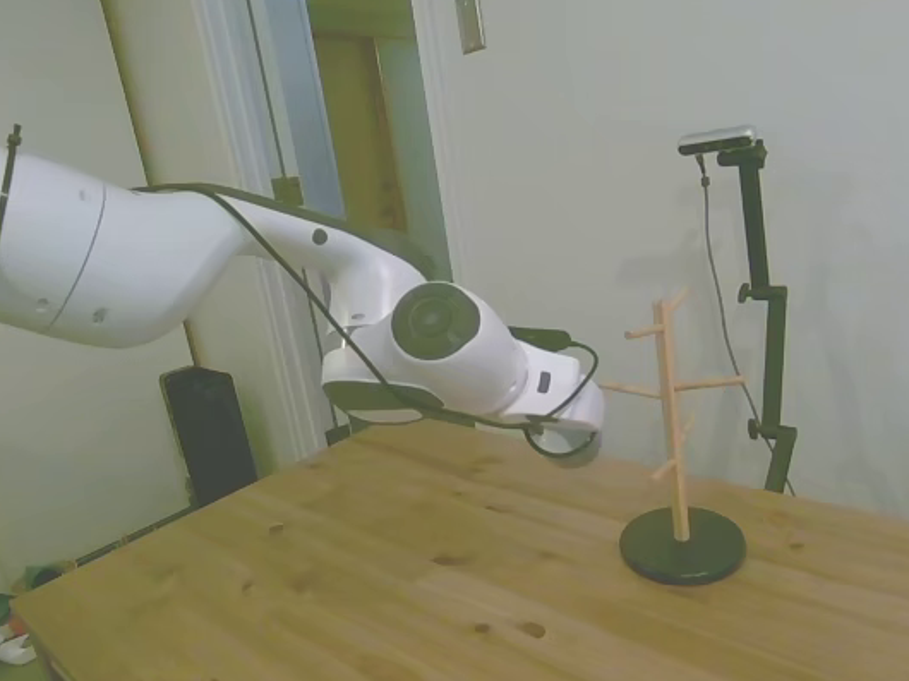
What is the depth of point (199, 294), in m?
0.480
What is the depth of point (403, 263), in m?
0.619
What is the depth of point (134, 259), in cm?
42.9
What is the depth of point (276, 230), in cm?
54.7
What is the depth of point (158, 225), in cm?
44.9
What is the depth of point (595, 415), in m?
0.685
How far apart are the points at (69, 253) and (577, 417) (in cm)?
43.7
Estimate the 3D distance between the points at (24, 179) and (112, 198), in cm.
4.7
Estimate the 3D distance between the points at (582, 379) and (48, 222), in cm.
45.4
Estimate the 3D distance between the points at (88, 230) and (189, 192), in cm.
9.2
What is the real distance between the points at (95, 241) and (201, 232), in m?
0.076
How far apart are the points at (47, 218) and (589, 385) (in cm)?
46.4
